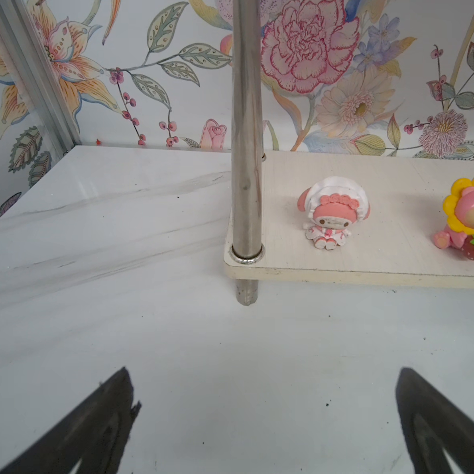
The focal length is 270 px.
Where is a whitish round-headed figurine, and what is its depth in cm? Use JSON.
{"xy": [334, 203], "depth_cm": 21.0}
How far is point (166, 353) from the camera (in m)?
0.238
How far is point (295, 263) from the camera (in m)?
0.230
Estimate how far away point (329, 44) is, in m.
0.436
